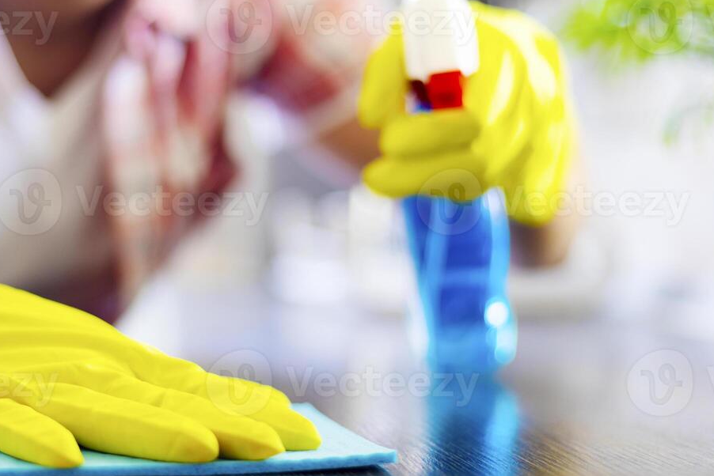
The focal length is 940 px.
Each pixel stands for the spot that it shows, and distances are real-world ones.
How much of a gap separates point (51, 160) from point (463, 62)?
703 mm

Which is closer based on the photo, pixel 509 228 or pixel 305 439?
pixel 305 439

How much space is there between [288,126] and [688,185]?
1.13 m

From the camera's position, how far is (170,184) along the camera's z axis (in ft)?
4.38

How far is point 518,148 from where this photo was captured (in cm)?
87

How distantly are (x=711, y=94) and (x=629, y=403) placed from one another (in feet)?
3.46

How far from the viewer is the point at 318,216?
2.20 m

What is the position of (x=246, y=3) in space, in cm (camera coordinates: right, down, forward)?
(-16, -35, 138)

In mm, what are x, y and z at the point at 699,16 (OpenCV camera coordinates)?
(384, -250, 1083)

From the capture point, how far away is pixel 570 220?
124cm

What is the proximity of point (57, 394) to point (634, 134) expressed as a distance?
2129 mm

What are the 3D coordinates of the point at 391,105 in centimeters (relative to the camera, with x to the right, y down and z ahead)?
(3, -12, 86)

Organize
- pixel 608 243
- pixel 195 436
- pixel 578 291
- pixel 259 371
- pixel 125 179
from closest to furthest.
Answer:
pixel 195 436 → pixel 259 371 → pixel 125 179 → pixel 578 291 → pixel 608 243

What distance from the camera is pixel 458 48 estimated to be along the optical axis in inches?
27.7

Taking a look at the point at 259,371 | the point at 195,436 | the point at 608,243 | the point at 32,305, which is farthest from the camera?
the point at 608,243

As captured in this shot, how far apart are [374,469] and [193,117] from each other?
955mm

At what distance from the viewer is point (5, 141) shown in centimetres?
118

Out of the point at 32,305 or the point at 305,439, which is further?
the point at 32,305

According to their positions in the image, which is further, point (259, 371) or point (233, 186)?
point (233, 186)

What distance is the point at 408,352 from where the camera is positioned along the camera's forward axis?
3.28 feet

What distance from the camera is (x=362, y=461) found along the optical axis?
0.46 m

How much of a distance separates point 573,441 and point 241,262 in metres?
1.92

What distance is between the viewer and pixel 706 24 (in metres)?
1.09
